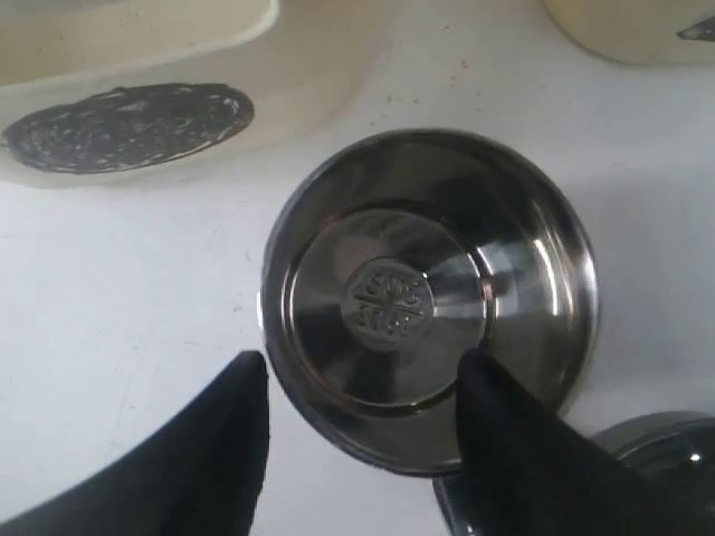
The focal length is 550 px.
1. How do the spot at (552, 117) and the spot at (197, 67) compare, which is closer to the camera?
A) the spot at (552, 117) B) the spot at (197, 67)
B
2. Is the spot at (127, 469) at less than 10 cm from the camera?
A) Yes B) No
A
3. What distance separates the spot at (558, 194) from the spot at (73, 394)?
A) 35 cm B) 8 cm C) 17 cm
C
